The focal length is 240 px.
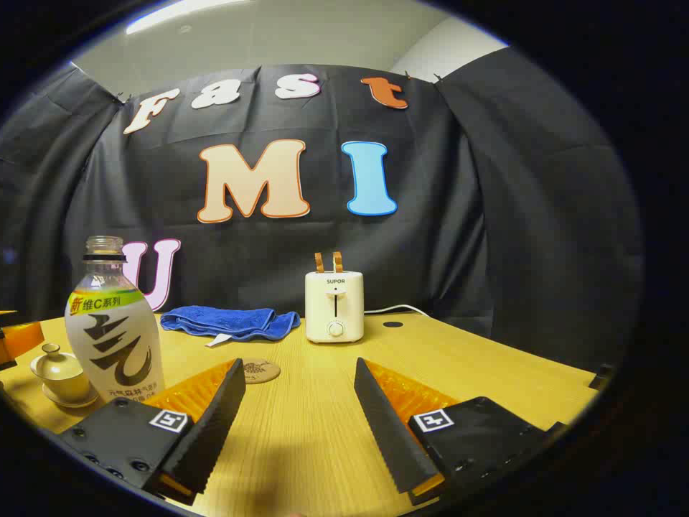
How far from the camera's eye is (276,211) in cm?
69.8

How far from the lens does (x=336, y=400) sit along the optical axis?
247 mm

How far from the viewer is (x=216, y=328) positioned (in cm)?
46.5

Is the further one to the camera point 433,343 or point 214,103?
point 214,103

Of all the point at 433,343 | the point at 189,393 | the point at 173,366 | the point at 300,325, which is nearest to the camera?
the point at 189,393

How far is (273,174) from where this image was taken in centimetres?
69.7

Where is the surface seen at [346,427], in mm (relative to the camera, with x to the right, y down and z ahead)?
(13, 206, 185)

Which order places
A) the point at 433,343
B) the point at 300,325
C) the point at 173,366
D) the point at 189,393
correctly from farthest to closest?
the point at 300,325 > the point at 433,343 > the point at 173,366 > the point at 189,393

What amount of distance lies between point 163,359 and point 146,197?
28.42 inches

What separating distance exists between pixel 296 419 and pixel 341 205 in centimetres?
65.9

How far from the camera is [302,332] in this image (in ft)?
1.797

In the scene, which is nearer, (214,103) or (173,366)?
(173,366)

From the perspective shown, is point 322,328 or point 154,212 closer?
point 322,328

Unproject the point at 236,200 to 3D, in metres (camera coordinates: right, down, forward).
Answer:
(-0.352, -0.223, 0.681)

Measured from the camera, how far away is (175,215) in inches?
25.08

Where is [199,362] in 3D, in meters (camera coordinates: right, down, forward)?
(-0.250, 0.213, 0.311)

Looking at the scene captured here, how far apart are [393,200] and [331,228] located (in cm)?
23.2

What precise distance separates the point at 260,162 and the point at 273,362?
0.699 m

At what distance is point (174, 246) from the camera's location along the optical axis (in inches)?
24.91

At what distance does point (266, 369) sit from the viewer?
0.323 metres

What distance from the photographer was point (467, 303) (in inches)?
27.61

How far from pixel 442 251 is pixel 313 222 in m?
0.432

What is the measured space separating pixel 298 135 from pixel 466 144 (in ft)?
2.100
